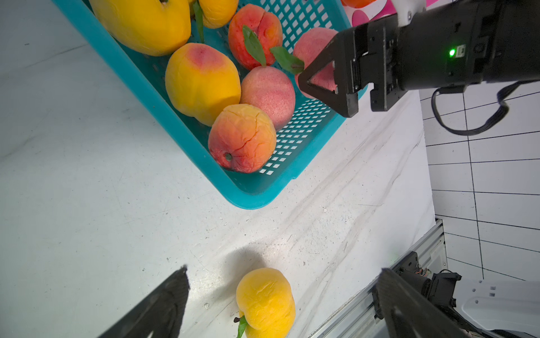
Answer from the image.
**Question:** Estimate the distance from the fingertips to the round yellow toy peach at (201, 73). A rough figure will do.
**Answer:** Around 18 cm, I'd say.

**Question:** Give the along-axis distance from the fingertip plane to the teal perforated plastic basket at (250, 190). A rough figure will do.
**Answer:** 9 cm from the fingertips.

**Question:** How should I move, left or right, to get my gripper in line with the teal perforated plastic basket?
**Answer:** Left, judging by the image.

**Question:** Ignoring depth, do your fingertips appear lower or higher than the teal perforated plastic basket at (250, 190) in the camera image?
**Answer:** In the camera image, the fingertips appear lower than the teal perforated plastic basket at (250, 190).

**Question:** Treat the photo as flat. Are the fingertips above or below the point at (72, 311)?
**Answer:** The fingertips appear above the point at (72, 311) in the photo.

